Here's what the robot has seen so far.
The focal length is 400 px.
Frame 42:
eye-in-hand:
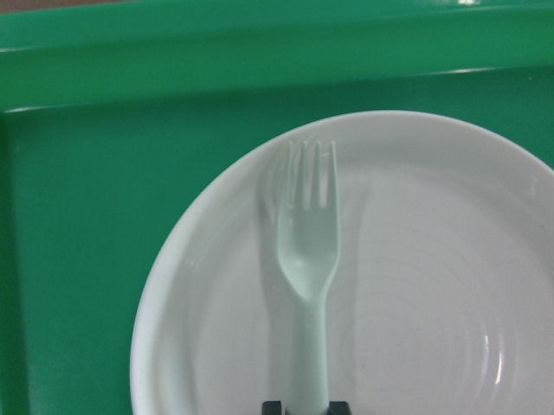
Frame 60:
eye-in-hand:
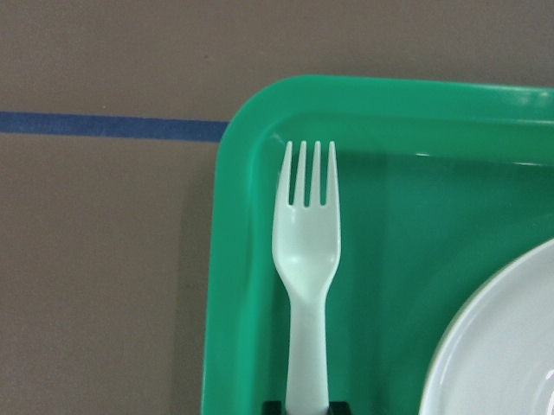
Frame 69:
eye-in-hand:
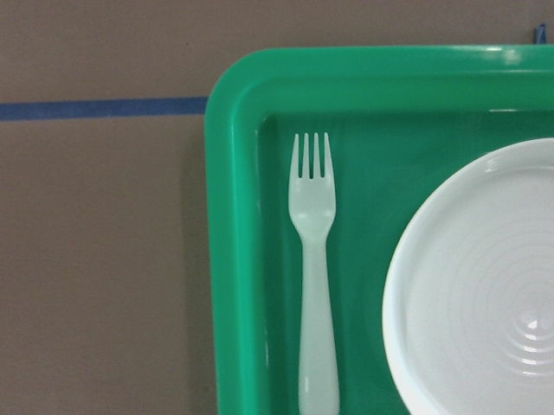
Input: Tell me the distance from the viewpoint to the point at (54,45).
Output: about 235 millimeters
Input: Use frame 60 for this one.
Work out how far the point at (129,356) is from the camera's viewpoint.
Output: about 188 millimeters
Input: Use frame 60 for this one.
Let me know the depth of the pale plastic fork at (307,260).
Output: about 154 millimeters
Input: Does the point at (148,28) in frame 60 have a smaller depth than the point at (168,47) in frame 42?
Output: no
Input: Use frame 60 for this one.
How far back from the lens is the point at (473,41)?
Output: about 180 millimeters
